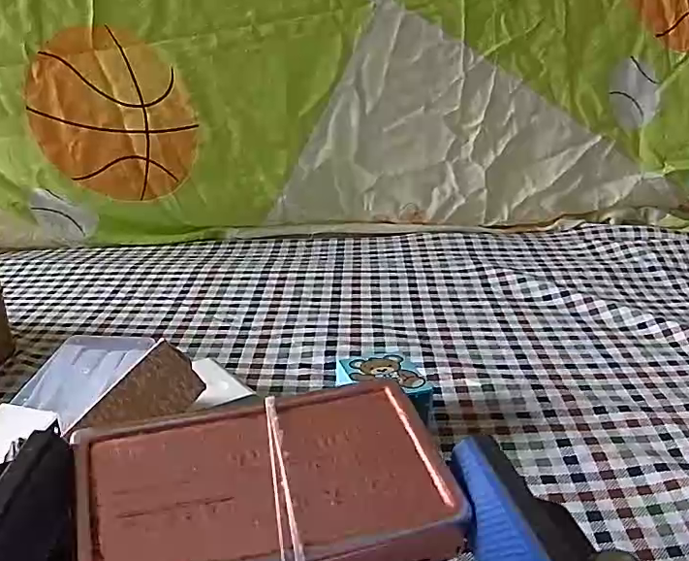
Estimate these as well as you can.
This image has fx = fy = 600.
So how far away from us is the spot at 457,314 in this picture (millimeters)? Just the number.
387
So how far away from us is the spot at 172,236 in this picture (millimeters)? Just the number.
530
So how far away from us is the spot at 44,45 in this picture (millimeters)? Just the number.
438
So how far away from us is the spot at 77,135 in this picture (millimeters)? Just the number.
468
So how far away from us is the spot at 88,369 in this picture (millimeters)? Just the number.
275
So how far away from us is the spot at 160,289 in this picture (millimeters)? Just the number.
435
